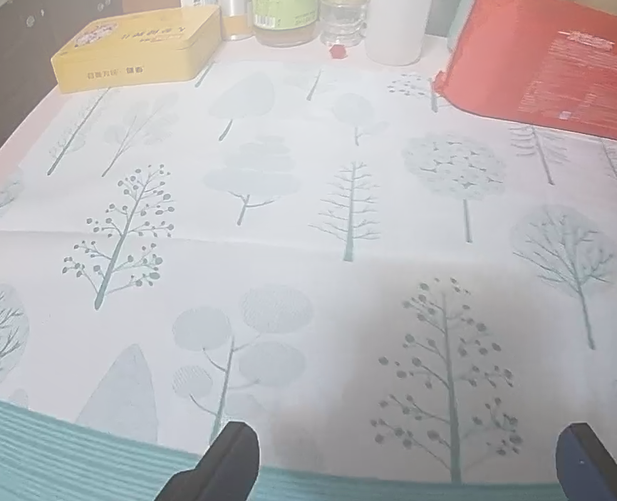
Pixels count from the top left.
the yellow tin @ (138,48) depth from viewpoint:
40 centimeters
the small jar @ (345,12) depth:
43 centimeters
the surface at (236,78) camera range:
42 centimeters
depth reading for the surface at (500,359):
23 centimeters
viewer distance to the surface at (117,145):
36 centimeters
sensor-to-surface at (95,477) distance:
20 centimeters
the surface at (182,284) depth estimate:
27 centimeters
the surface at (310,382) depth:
23 centimeters
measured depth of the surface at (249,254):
28 centimeters
